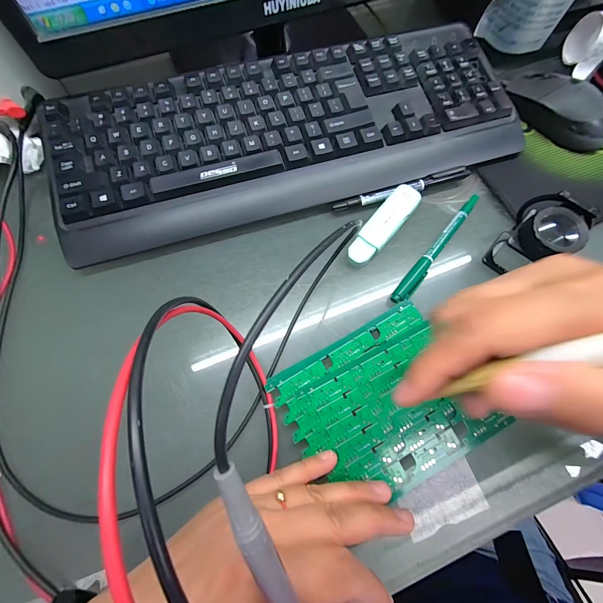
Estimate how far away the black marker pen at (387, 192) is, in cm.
27.0
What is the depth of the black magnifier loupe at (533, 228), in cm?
23.1
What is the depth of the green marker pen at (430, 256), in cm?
25.2
